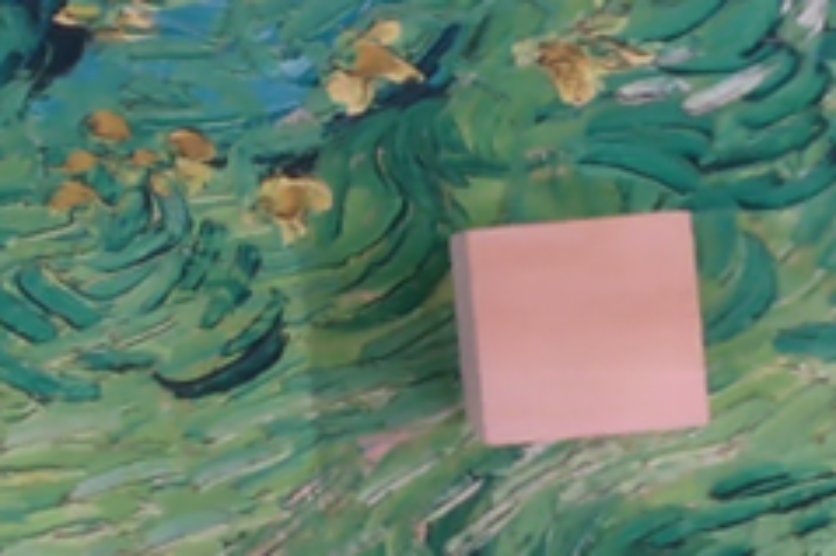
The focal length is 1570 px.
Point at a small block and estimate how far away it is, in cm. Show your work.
Pixel: (575, 288)
Endpoints: (459, 340), (699, 318)
Size in the image = sqrt((699 - 459)^2 + (340 - 318)^2) = 241 px
True size ≈ 6.5 cm
Depth = focal length * true size / size in the image = 1570 * 6.5 / 241 = 42.3 cm
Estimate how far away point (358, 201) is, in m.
0.479
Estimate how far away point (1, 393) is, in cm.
47.4
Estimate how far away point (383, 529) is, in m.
0.478
